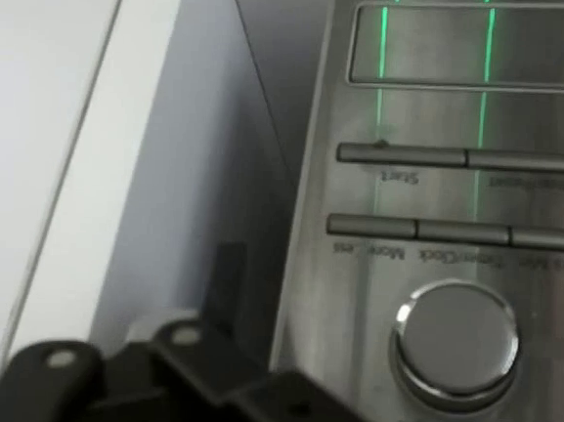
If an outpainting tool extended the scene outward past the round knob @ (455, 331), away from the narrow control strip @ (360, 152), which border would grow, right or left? right
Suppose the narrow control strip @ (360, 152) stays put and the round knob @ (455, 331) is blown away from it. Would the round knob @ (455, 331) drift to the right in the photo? yes
